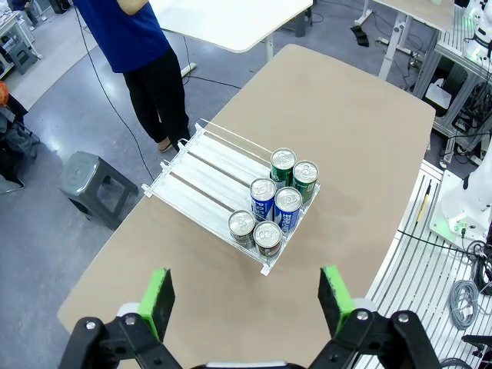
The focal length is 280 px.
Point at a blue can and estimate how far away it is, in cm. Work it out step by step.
Pixel: (287, 197)
Edges: (274, 209), (299, 209)
Size in pixels = 299 - 274 = 25 px
Actual size ≈ 4.6 cm
Depth = focal length · actual size / size in pixels = 280 · 4.6 / 25 = 51.5 cm
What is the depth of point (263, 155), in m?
0.73
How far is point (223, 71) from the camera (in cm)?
219.1
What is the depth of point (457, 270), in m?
0.66
